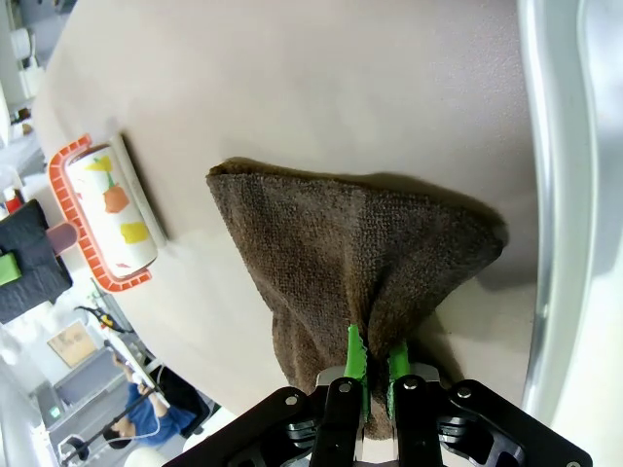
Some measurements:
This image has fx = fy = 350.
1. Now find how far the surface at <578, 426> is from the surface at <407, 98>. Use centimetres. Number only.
17.3
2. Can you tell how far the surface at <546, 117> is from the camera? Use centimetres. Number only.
7.1
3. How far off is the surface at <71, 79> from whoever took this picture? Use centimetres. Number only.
27.9
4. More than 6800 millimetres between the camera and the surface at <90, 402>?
nope
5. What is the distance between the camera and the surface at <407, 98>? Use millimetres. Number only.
109
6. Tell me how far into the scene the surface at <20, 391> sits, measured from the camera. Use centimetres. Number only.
342.7
